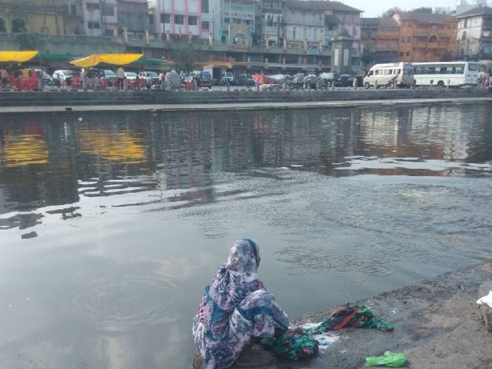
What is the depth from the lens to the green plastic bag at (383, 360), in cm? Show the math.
Edges: (365, 358), (407, 360)
Actual span across the line of sight ≈ 28.1 cm
Span in the image = sqrt((407 - 365)^2 + (360 - 358)^2) = 42 px
Focal length ≈ 470 px
Depth = focal length * actual span / span in the image = 470 * 28.1 / 42 = 314.5 cm
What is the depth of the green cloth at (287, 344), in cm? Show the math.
Edges: (264, 348), (318, 341)
Actual span across the line of sight ≈ 37.8 cm
Span in the image = sqrt((318 - 264)^2 + (348 - 341)^2) = 54 px
Depth = focal length * actual span / span in the image = 470 * 37.8 / 54 = 329.0 cm
